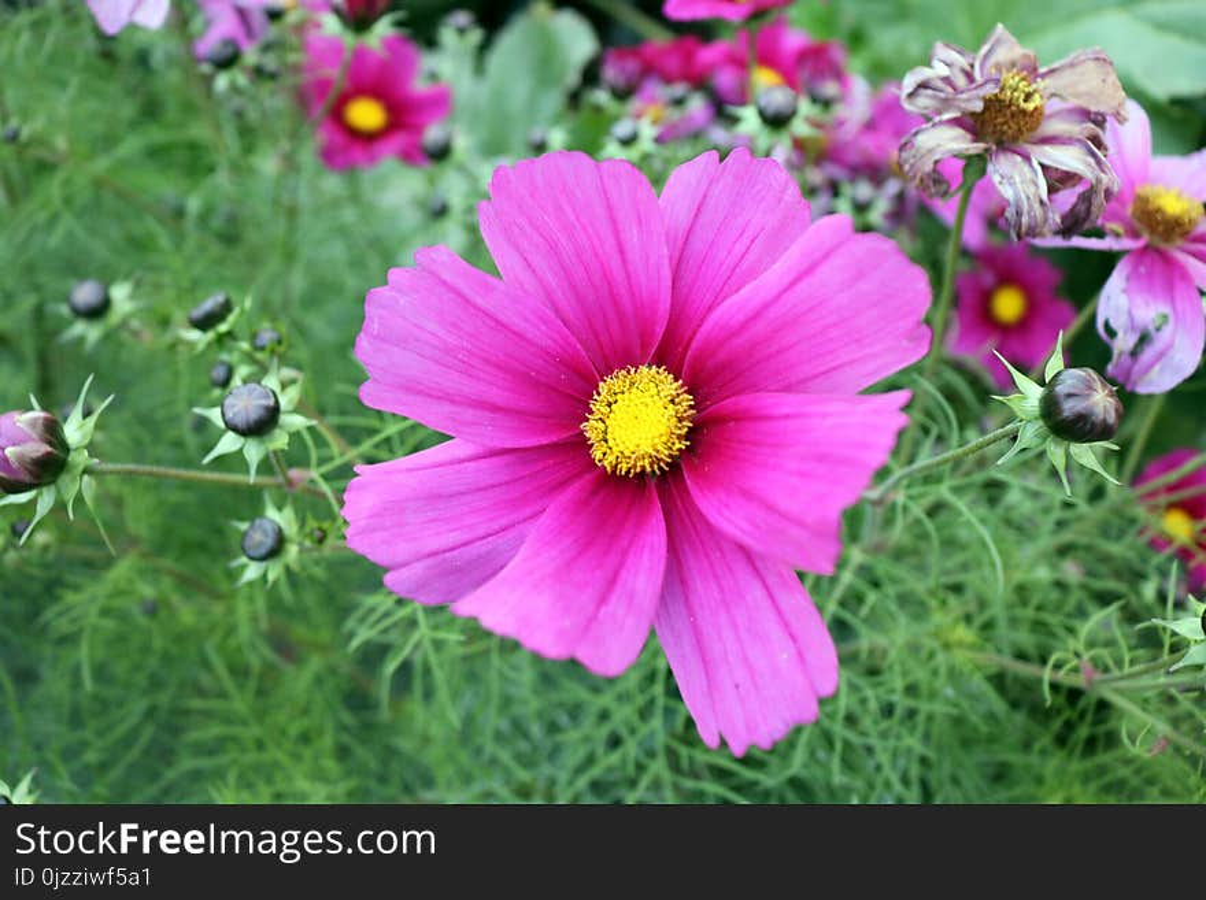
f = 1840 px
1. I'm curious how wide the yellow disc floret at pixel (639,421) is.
Roughly 1.4 centimetres
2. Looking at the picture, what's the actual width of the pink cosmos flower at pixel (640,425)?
Roughly 6.9 centimetres
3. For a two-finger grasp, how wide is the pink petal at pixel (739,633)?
Roughly 2.0 centimetres
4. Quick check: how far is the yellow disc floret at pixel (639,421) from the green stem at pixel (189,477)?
Roughly 6.5 centimetres
